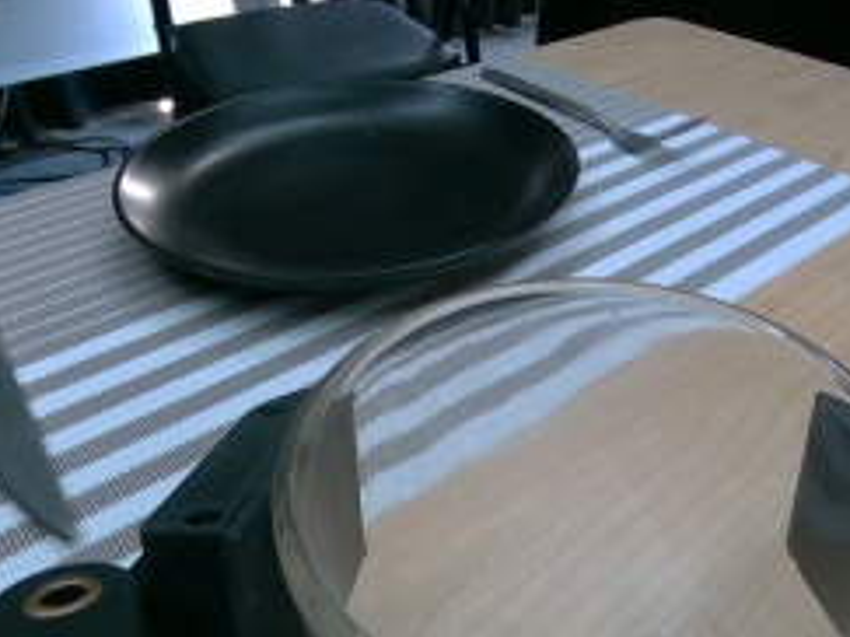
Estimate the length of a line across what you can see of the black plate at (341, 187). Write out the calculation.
Actual size ≈ 20.4 cm
Edge pixels: (117, 201), (574, 172)
Size in the image = √((574 - 117)² + (201 - 172)²) = 458 px
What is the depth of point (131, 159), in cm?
35.6
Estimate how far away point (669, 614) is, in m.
0.14
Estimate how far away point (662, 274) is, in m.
0.34
